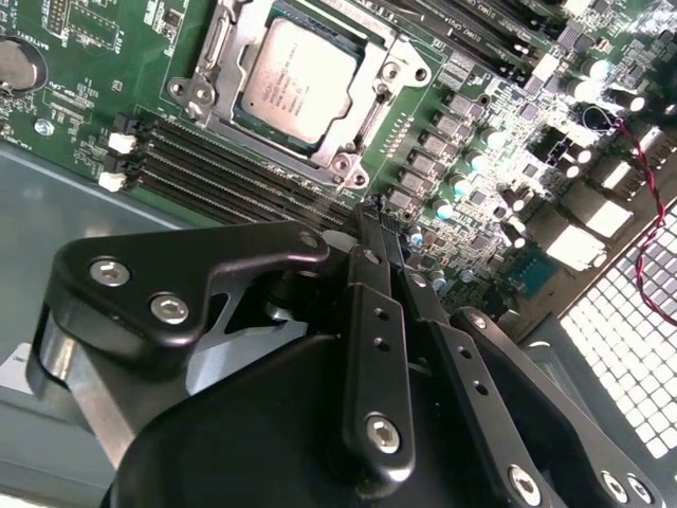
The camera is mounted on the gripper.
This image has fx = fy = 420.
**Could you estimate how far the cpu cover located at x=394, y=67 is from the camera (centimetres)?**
17.9 cm.

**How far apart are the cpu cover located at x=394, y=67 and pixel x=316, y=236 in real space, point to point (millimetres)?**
102 mm.

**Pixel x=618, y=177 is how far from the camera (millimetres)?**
192 mm.

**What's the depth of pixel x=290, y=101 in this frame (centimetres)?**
18.4 cm.

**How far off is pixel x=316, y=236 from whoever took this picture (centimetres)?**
11.6 cm.

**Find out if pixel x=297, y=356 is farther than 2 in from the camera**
Yes.

